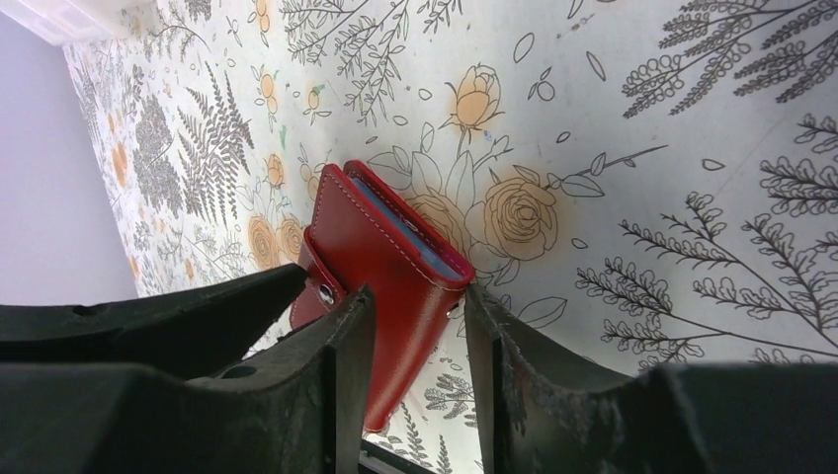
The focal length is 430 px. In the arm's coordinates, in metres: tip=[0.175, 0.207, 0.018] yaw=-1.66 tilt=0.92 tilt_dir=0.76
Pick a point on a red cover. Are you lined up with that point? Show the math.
Red cover: pixel (359, 252)
Spot straight below the gripper: (422, 293)
Error right in the image ~ -0.034 m
Error up in the image ~ 0.007 m
Image right, in the arm's axes = (cos(yaw), sin(yaw)) = (cos(-1.66), sin(-1.66)) = (-0.089, -0.996)
Image up, in the arm's axes = (-sin(yaw), cos(yaw)) = (0.996, -0.089)
Move = error right * image right + error up * image up = -0.034 * (-0.089, -0.996) + 0.007 * (0.996, -0.089) = (0.010, 0.033) m
New position = tip + move = (0.175, 0.207) + (0.010, 0.033) = (0.185, 0.240) m
Length of the move = sqrt(0.010**2 + 0.033**2) = 0.034 m
Lined up (within 0.02 m)? 0.034 >= 0.02, so no
